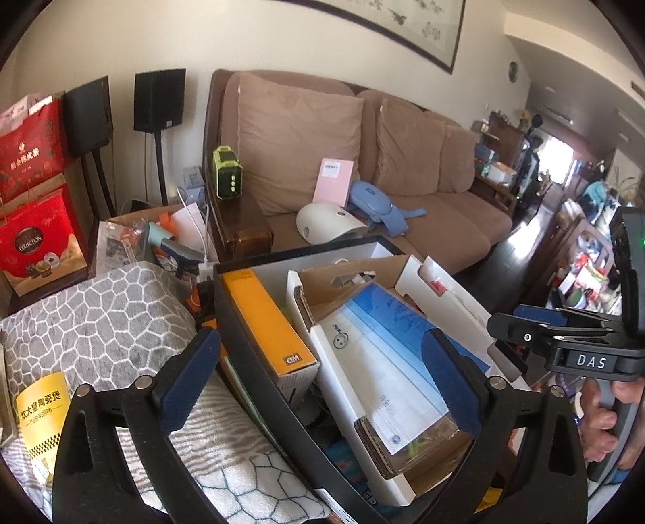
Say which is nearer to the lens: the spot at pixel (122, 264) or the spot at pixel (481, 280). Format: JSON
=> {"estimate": "spot at pixel (122, 264)"}
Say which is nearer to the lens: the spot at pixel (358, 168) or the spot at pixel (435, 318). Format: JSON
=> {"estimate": "spot at pixel (435, 318)"}
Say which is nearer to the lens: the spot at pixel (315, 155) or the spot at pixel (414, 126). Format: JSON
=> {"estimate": "spot at pixel (315, 155)"}
